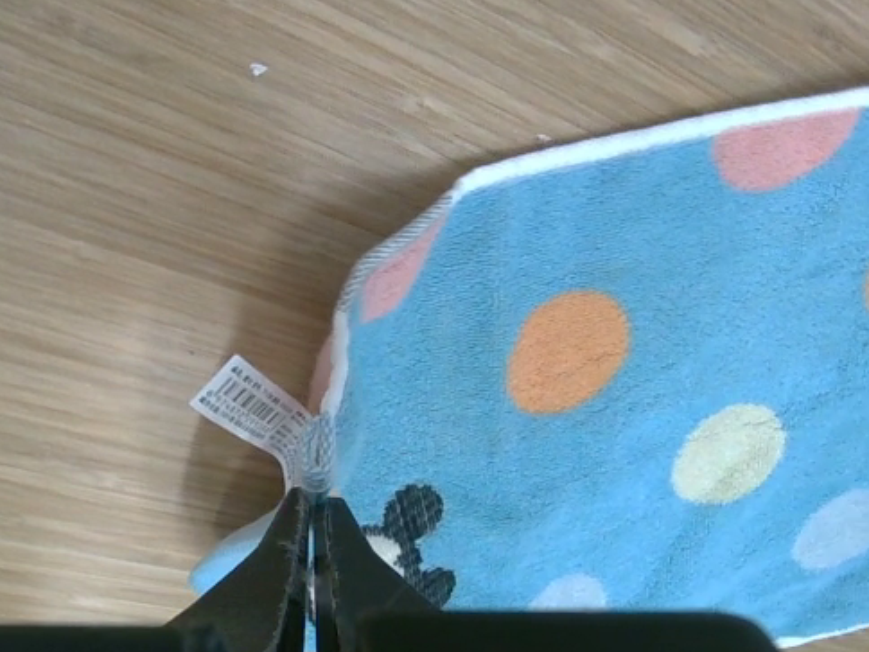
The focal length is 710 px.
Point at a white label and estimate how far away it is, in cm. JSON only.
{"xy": [245, 403], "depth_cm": 21.9}
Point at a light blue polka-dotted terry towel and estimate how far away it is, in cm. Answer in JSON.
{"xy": [611, 381], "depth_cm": 24.4}
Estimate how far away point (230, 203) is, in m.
0.189
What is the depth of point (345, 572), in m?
0.097
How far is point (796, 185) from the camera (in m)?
0.220
